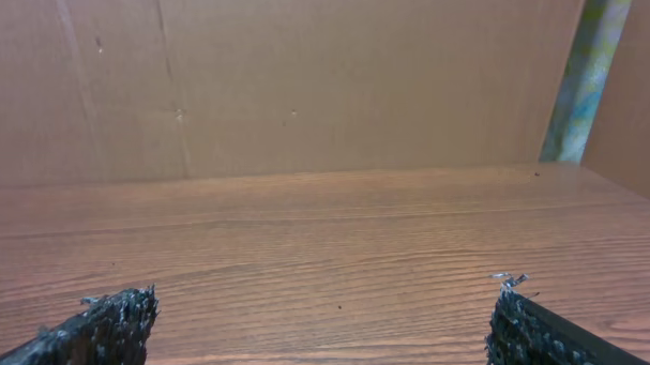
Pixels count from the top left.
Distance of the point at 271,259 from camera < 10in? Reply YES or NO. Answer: NO
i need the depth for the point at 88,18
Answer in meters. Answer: The point at 88,18 sits about 0.510m away.
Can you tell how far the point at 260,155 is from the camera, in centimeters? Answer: The camera is 62.1cm from the point at 260,155.
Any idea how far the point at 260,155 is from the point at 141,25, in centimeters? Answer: About 27.0cm apart.
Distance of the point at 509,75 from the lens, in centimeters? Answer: I'd say 60.0cm.
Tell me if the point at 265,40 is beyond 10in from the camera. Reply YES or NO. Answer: YES
